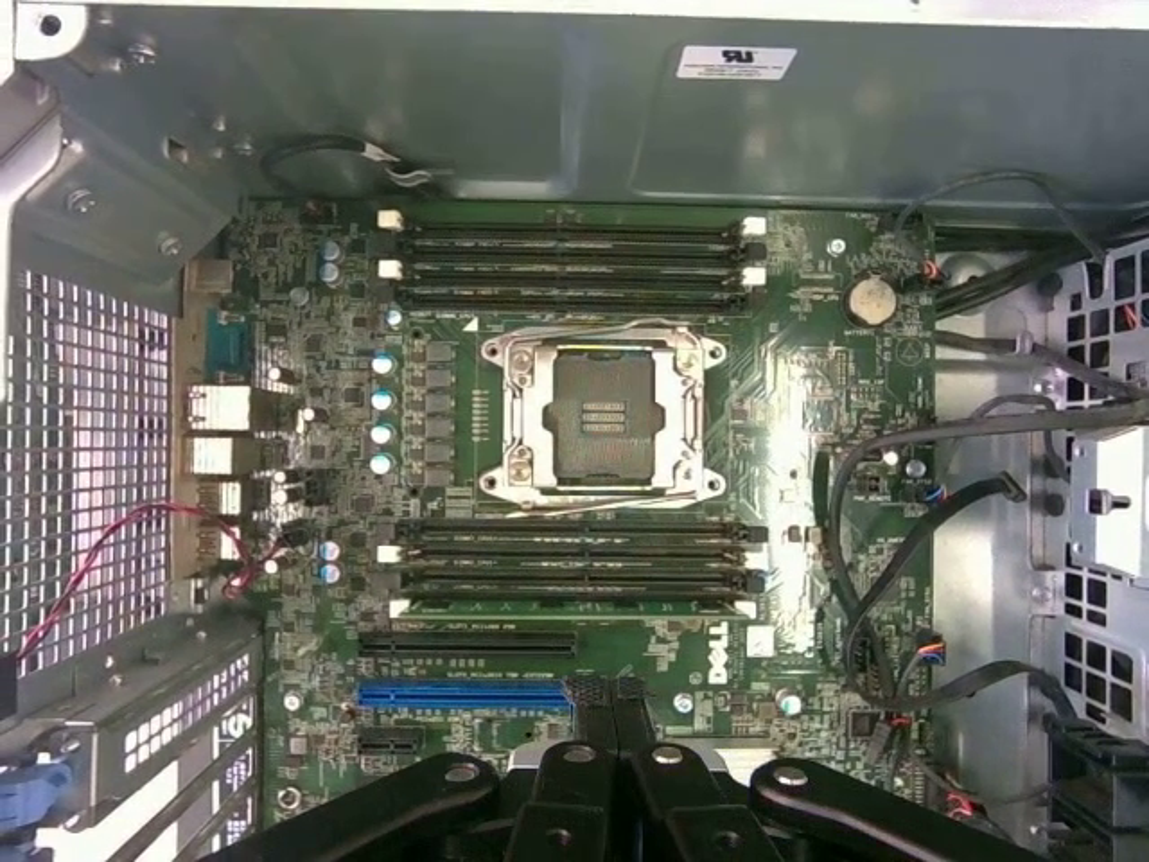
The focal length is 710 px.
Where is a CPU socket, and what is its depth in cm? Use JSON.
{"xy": [604, 408], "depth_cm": 30.1}
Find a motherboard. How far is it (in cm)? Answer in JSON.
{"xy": [528, 440], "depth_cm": 29.9}
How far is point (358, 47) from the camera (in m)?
0.186
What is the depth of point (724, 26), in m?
0.174
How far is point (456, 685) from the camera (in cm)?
30.1
